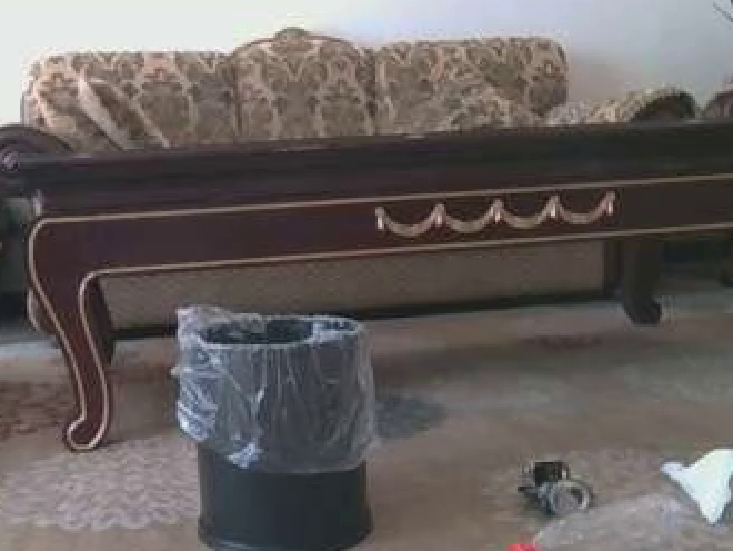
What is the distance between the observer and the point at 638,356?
2100mm

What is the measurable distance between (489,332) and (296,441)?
1594 mm

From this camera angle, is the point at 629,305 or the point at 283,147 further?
the point at 629,305

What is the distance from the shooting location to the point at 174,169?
56.85 inches

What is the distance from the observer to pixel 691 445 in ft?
4.622

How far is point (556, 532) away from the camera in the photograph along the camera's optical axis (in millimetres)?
955

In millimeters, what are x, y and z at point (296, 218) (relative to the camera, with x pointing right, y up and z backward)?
(-123, 96, -1530)

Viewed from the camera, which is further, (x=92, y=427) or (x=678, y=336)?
(x=678, y=336)

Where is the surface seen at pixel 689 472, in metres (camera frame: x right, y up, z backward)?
(0.413, -0.257, -1.177)

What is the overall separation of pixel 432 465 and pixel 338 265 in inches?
51.14

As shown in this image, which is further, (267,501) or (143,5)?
(143,5)

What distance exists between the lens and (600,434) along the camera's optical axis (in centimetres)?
149.0

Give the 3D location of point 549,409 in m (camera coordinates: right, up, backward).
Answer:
(0.330, -0.248, -1.646)

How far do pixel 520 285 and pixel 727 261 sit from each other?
910 millimetres

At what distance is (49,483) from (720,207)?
1.311 metres

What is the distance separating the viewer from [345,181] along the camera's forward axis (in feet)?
5.073

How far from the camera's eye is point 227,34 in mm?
3495

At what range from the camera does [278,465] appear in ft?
3.216

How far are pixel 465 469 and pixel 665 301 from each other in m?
1.817

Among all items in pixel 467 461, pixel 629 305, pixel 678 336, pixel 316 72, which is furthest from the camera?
pixel 316 72

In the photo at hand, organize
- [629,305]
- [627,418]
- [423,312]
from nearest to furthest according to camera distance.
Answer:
[627,418] → [629,305] → [423,312]

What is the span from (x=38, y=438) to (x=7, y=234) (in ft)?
4.963

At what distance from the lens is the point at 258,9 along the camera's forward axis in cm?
352.2
